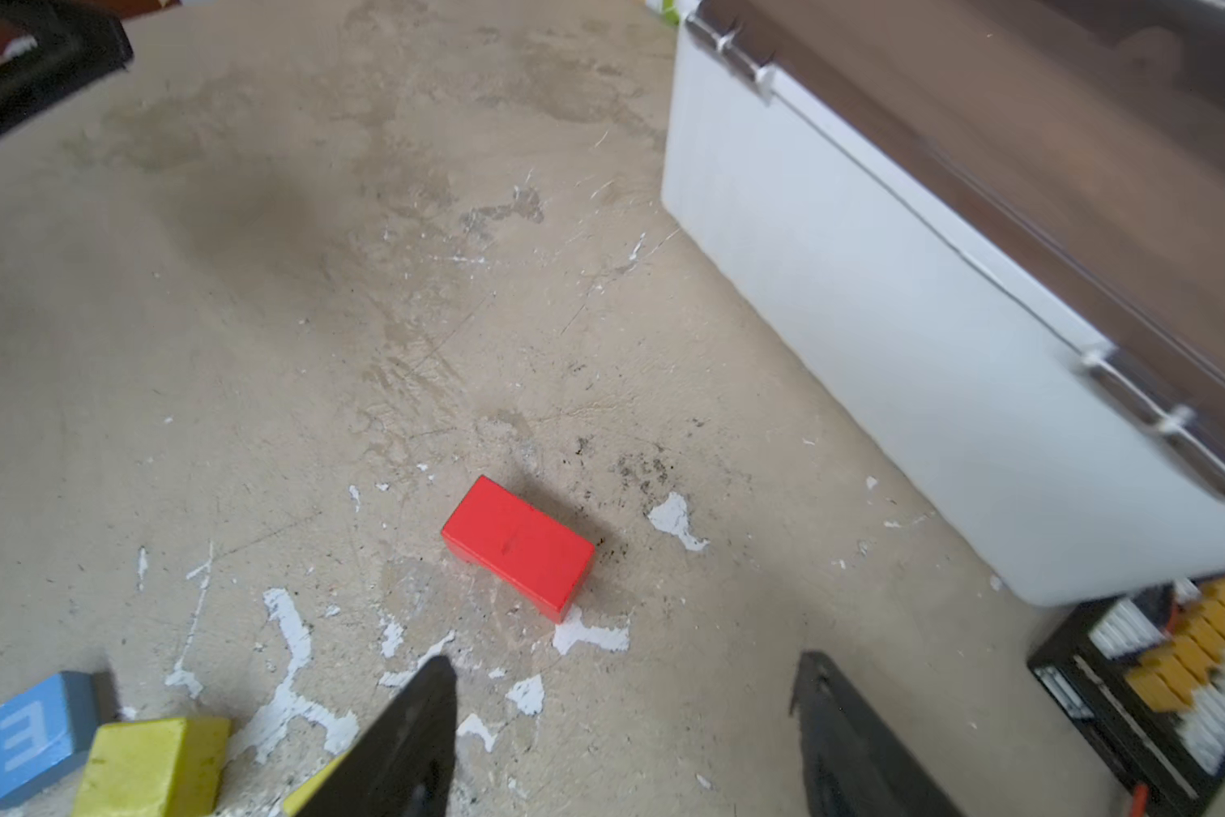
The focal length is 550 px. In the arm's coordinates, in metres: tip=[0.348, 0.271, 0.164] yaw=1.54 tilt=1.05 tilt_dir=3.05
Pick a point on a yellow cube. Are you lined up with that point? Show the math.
Yellow cube: at (154, 763)
Spot straight below the gripper: (582, 723)
Gap right in the picture ~ -0.146 m
Gap up in the picture ~ -0.011 m
Picture right, in the arm's axes = (cos(yaw), sin(yaw)) = (cos(1.54), sin(1.54)) = (0.031, 1.000)
Picture up, in the arm's axes = (-sin(yaw), cos(yaw)) = (-1.000, 0.031)
Move = gap right * picture right + gap up * picture up = -0.146 * (0.031, 1.000) + (-0.011) * (-1.000, 0.031) = (0.006, -0.146) m
New position = tip + move = (0.348, 0.271) + (0.006, -0.146) = (0.354, 0.125) m
Distance to move = sqrt(0.006**2 + (-0.146)**2) = 0.146 m
Lined up (within 0.02 m)? 0.146 >= 0.02, so no
